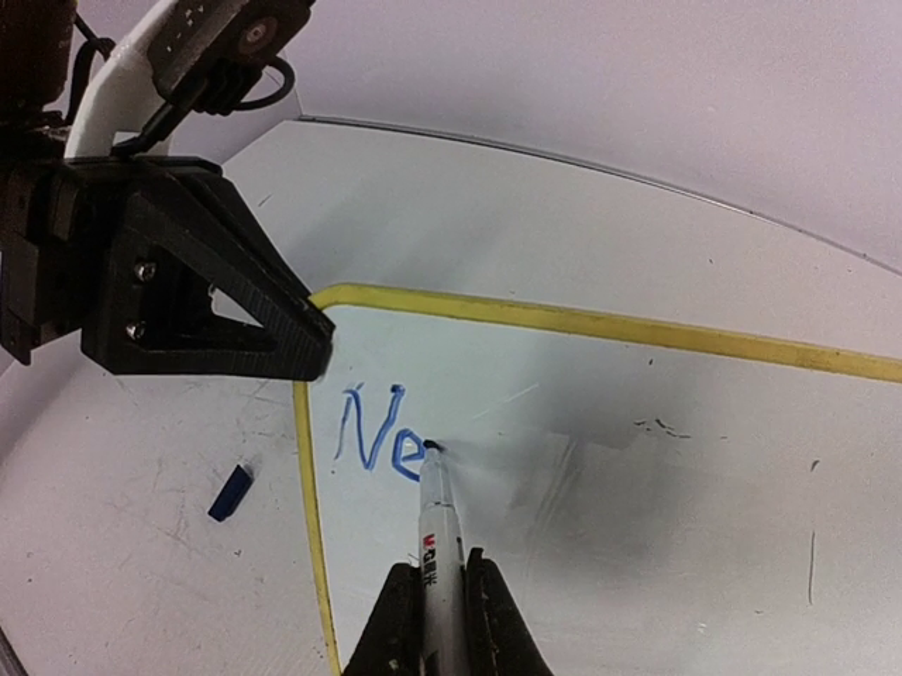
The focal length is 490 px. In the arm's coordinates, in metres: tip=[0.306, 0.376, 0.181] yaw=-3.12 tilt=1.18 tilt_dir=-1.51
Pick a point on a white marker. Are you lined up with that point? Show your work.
White marker: at (440, 527)
Going straight down, the gripper lands at: (484, 652)
Offset right in the picture ≈ -0.003 m
Offset up in the picture ≈ 0.014 m
Picture right, in the arm's axes = (cos(yaw), sin(yaw)) = (cos(-3.12), sin(-3.12)) = (-1.000, -0.022)
Picture up, in the arm's axes = (-sin(yaw), cos(yaw)) = (0.022, -1.000)
Move = offset right × picture right + offset up × picture up = -0.003 × (-1.000, -0.022) + 0.014 × (0.022, -1.000) = (0.003, -0.014) m
Target = tip + move = (0.306, 0.376) + (0.003, -0.014) = (0.309, 0.362) m
Distance to move = √(0.003² + (-0.014)²) = 0.014 m
Lined up (within 0.02 m)? 0.014 < 0.02, so yes
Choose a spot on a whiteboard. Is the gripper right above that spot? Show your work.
Whiteboard: at (684, 513)
Going straight down, the gripper lands at: (484, 652)
Offset right in the picture ≈ 0.064 m
Offset up in the picture ≈ 0.020 m
Picture right, in the arm's axes = (cos(yaw), sin(yaw)) = (cos(-3.12), sin(-3.12)) = (-1.000, -0.022)
Picture up, in the arm's axes = (-sin(yaw), cos(yaw)) = (0.022, -1.000)
Move = offset right × picture right + offset up × picture up = 0.064 × (-1.000, -0.022) + 0.020 × (0.022, -1.000) = (-0.064, -0.021) m
Target = tip + move = (0.306, 0.376) + (-0.064, -0.021) = (0.242, 0.355) m
Distance to move = √((-0.064)² + (-0.021)²) = 0.067 m
Lined up (within 0.02 m)? 0.067 ≥ 0.02, so no
